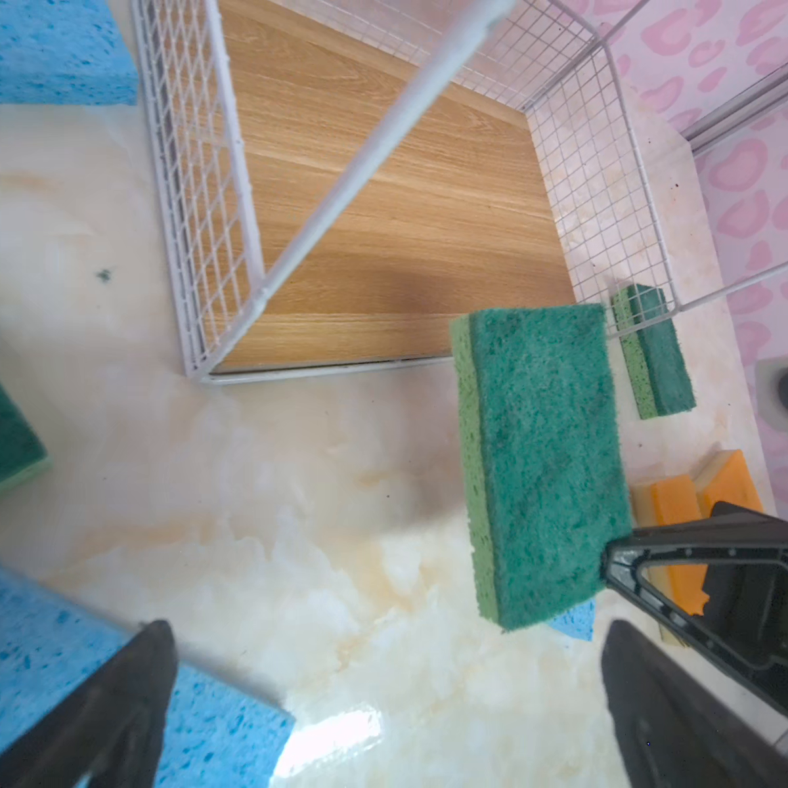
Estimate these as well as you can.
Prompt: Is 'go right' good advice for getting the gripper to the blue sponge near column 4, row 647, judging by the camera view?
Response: no

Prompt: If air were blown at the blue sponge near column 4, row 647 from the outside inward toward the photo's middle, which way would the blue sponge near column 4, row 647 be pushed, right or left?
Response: right

